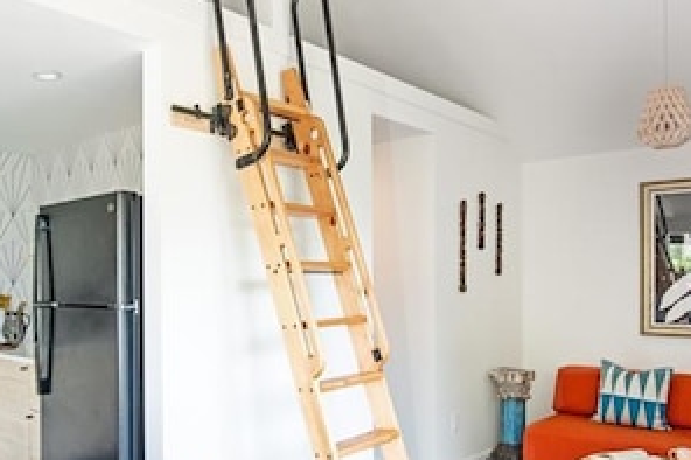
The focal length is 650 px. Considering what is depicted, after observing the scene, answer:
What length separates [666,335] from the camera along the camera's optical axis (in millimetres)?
4683

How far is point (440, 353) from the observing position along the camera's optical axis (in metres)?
4.17

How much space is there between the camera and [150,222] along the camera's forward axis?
96.2 inches

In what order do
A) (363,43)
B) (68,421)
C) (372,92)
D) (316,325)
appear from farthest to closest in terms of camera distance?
(363,43), (372,92), (68,421), (316,325)

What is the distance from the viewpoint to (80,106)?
344 cm

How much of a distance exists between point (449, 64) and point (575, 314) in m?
2.06

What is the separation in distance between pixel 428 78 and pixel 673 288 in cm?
217

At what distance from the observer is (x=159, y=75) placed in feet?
8.18

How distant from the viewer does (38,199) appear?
4570mm

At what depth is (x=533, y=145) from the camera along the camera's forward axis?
5039 mm

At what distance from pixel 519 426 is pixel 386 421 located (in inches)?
88.8

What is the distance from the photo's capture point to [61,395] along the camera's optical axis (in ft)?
9.39

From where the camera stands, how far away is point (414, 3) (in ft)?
13.1

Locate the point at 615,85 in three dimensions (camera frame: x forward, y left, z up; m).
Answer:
(4.25, -1.55, 0.82)

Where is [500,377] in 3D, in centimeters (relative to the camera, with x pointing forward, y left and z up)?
(463, -105, -105)

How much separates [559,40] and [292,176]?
186 centimetres

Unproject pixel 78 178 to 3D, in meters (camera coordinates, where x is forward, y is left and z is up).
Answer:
(4.36, 1.88, 0.35)

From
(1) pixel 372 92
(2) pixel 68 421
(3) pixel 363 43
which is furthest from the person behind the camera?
(3) pixel 363 43

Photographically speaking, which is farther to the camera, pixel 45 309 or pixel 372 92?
pixel 372 92

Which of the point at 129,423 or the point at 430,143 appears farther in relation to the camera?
the point at 430,143

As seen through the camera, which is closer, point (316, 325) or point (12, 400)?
point (316, 325)

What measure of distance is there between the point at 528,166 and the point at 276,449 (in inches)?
130

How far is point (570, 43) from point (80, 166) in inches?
124
